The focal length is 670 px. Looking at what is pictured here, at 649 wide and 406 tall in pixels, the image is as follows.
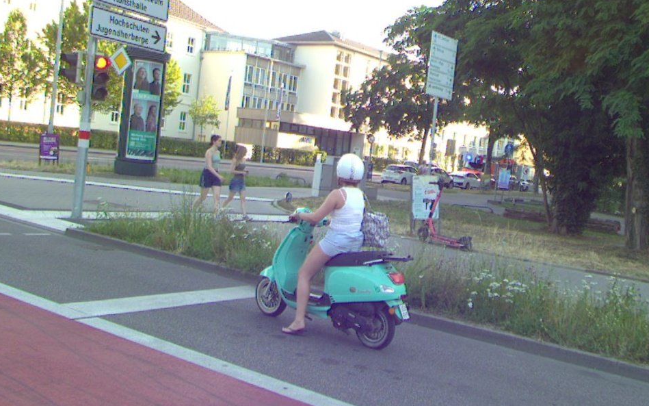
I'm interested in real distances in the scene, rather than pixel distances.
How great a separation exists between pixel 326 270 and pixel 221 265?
10.7 feet

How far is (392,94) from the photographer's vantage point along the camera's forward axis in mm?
40810

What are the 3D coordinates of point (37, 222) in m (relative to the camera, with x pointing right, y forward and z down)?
(-5.08, 11.99, 0.32)

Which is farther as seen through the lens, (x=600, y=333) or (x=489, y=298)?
(x=489, y=298)

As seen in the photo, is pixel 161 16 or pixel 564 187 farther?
pixel 564 187

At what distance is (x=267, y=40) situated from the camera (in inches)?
3055

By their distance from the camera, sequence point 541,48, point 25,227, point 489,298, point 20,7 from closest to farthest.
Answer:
point 489,298, point 25,227, point 541,48, point 20,7

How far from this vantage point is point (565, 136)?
63.7 ft

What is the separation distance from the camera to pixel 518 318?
7.44 meters

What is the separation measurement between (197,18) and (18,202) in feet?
219

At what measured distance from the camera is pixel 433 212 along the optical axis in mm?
13023

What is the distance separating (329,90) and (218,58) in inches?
514

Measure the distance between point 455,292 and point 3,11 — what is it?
57189 mm

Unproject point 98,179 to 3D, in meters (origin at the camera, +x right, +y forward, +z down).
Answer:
(-7.60, 22.73, -0.79)

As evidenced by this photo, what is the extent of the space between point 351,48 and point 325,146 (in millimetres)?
11976

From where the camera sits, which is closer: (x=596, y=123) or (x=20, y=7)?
(x=596, y=123)

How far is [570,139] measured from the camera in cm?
1933

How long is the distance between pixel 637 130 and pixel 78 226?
12.7 meters

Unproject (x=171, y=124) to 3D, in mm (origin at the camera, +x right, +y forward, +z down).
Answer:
(-16721, 73478, -8303)

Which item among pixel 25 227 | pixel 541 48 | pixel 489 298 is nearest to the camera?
pixel 489 298

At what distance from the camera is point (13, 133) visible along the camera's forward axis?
4140 cm

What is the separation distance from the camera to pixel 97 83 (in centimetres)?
4737

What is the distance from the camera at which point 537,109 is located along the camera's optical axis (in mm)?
20420
